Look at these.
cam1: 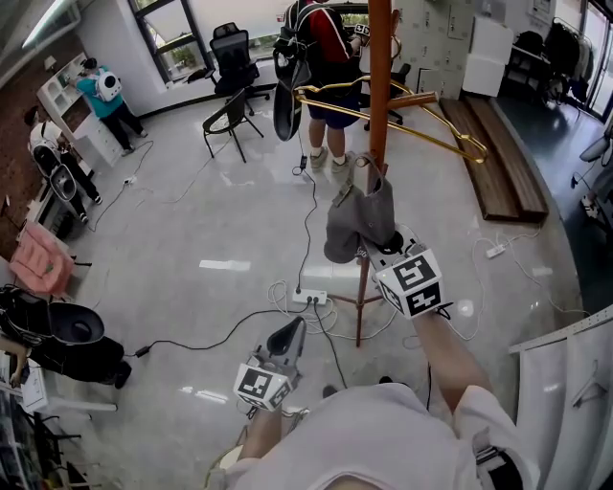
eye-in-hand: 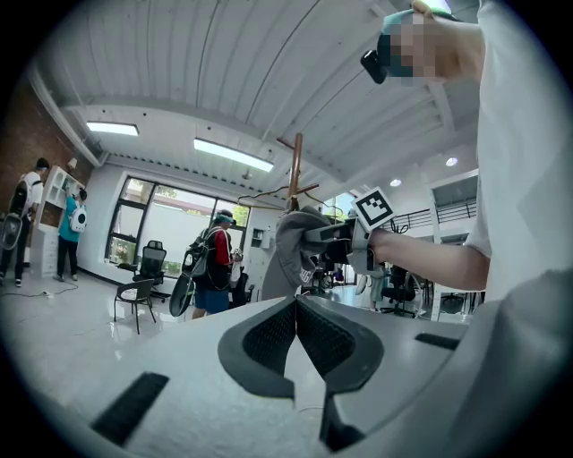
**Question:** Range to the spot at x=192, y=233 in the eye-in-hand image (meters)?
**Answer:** 3.08 m or so.

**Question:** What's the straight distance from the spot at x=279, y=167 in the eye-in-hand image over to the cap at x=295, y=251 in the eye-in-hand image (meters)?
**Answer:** That's roughly 2.62 m.

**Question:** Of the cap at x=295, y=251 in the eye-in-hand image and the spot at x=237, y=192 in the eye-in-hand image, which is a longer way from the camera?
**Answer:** The spot at x=237, y=192 in the eye-in-hand image, I'd say.

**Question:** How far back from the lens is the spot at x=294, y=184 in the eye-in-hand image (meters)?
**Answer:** About 0.48 m from the camera.

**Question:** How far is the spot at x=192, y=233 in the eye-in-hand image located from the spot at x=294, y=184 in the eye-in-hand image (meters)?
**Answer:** Approximately 3.62 m.

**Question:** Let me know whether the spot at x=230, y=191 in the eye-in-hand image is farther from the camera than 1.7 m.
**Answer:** yes

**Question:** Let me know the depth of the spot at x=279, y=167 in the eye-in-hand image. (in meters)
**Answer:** Looks like 2.57 m.

